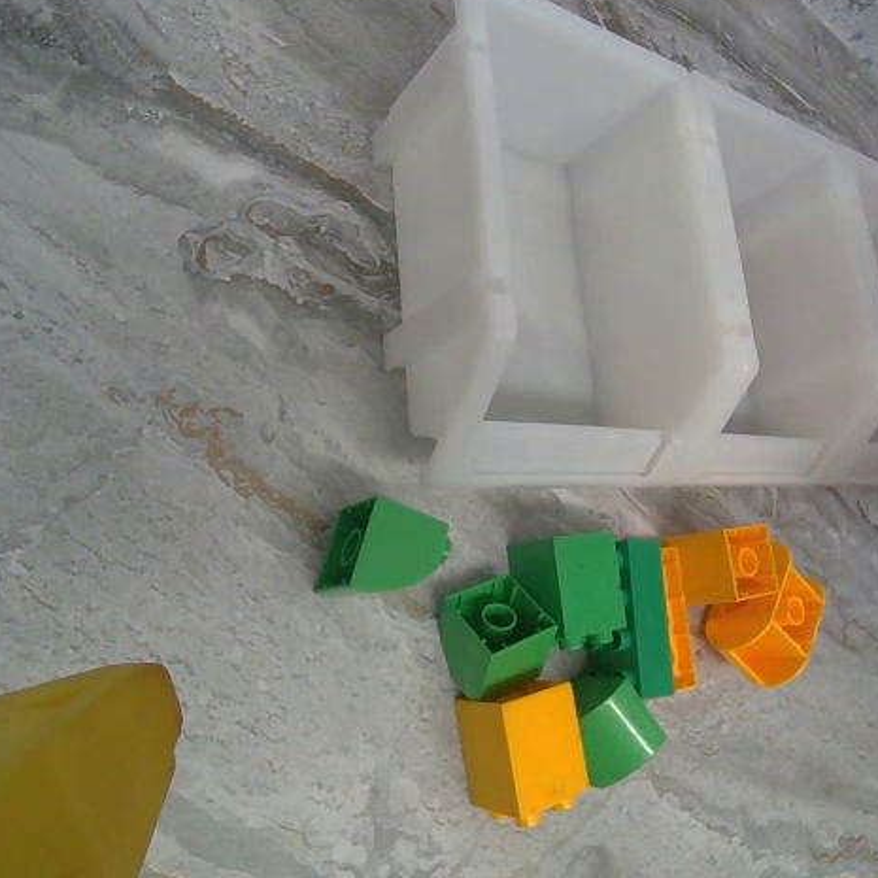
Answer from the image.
1. What's the distance between the orange lego near <525, 759> and the green curved brick near <386, 546>?
A. 0.4in
B. 1.6in
C. 0.8in
D. 3.5in
D
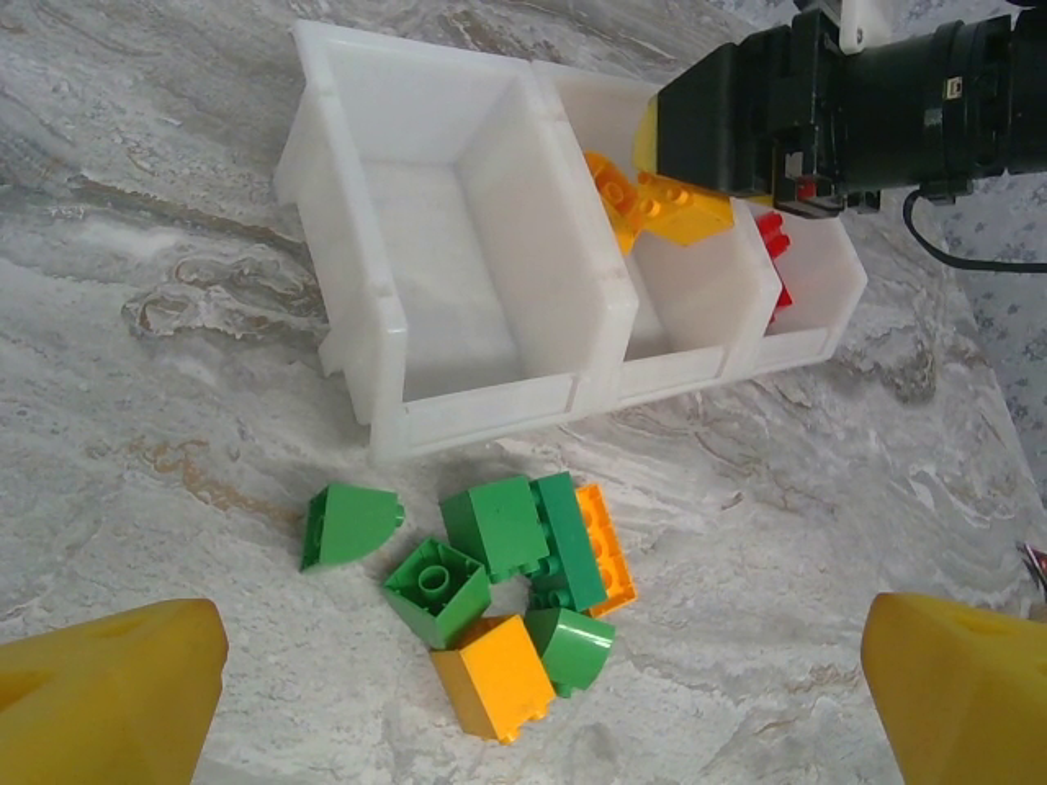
2. What's the distance between the green lego near <437, 589> and the green brick near <350, 522>?
A. 1.8in
B. 3.7in
A
